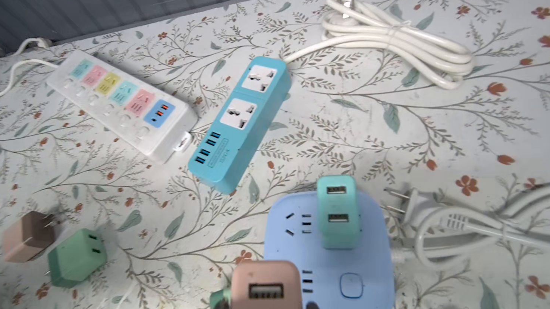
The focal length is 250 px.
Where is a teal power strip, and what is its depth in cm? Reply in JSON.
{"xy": [222, 156], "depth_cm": 26.0}
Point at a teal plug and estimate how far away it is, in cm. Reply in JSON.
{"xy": [78, 255], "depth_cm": 26.1}
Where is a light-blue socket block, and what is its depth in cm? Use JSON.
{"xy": [346, 278], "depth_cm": 18.4}
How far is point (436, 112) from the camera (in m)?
0.252
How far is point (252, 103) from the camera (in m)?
0.281
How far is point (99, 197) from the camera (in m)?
0.323
